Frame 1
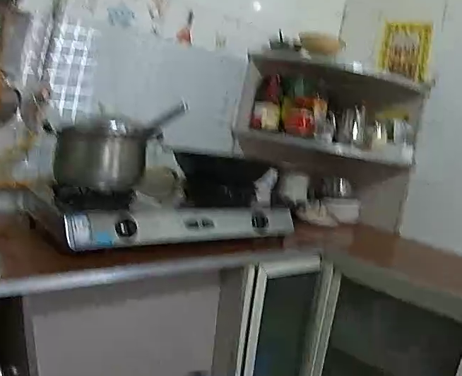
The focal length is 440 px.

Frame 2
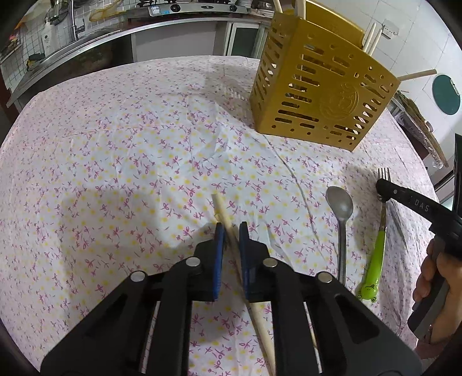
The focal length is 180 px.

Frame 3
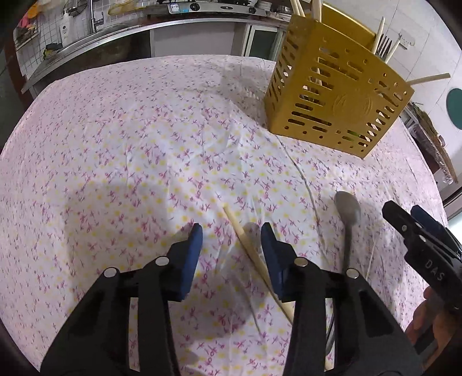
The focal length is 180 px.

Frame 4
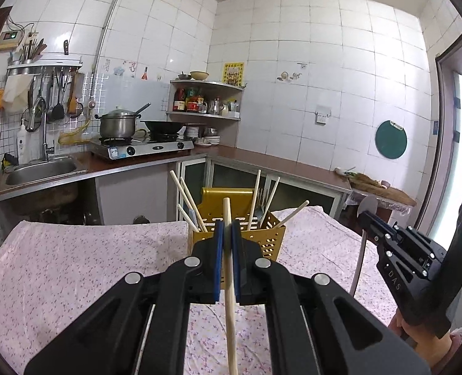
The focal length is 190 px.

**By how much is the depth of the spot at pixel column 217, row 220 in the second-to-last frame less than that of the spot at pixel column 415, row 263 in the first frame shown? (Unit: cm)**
115 centimeters

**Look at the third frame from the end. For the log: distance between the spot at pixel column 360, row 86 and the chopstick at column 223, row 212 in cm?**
18 centimeters

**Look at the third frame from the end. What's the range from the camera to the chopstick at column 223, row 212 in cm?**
13 centimeters

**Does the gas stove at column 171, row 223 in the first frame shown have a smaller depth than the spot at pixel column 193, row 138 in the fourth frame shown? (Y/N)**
Y

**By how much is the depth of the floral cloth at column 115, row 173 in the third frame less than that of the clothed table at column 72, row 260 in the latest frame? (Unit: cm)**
13 centimeters

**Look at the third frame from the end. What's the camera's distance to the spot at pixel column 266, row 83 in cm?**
16 centimeters

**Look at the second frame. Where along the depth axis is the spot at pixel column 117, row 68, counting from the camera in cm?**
23 centimeters

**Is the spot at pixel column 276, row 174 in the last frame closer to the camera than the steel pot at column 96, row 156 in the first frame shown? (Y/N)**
N

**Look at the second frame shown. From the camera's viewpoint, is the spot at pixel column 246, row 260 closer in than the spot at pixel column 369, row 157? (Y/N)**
Y

